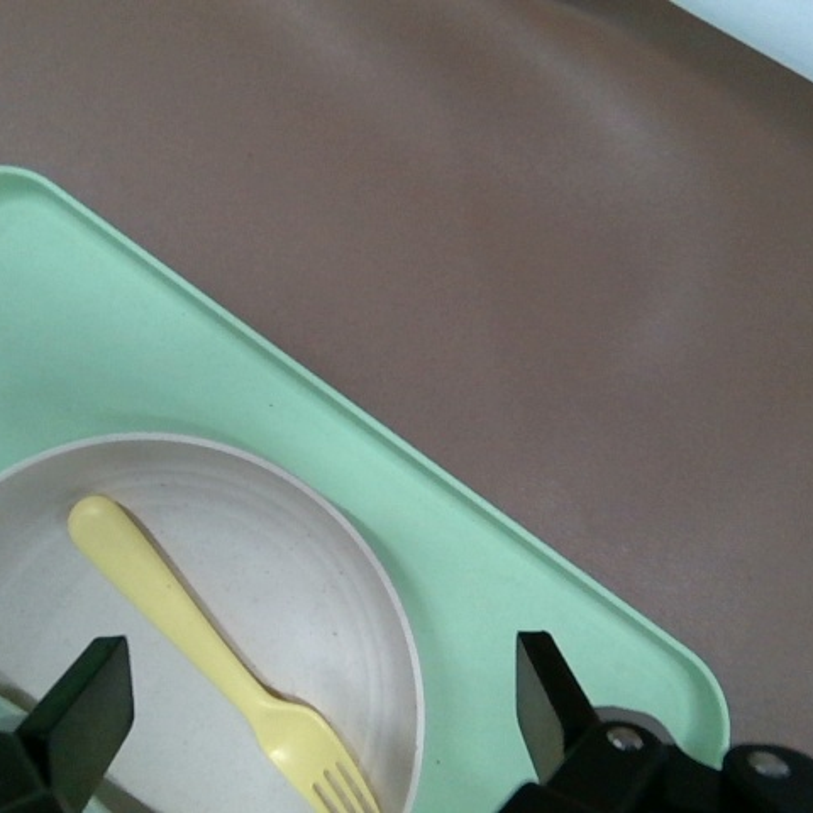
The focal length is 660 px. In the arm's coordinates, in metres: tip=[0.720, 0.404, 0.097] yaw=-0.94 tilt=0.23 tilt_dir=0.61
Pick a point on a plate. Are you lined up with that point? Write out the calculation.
Plate: at (298, 559)
Where the gripper would land: (337, 589)
Offset right in the picture ≈ -0.015 m
Offset up in the picture ≈ 0.011 m
Picture right, in the arm's axes = (cos(yaw), sin(yaw)) = (cos(-0.94), sin(-0.94)) = (0.590, -0.808)
Picture up, in the arm's axes = (-sin(yaw), cos(yaw)) = (0.808, 0.590)
Move = offset right * picture right + offset up * picture up = -0.015 * (0.590, -0.808) + 0.011 * (0.808, 0.590) = (0.000, 0.019) m
New position = tip + move = (0.720, 0.404) + (0.000, 0.019) = (0.720, 0.423) m
Distance to move = sqrt(0.000^2 + 0.019^2) = 0.019 m
Lined up (within 0.02 m)? 0.019 < 0.02, so yes
